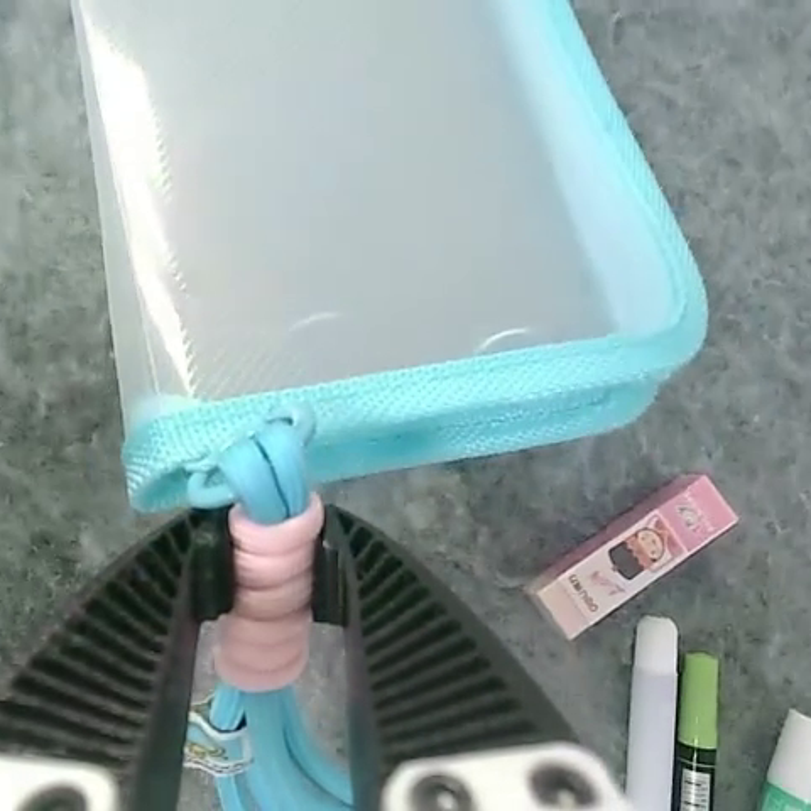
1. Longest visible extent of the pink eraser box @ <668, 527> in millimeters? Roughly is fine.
60
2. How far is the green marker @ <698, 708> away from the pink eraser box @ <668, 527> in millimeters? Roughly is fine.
54
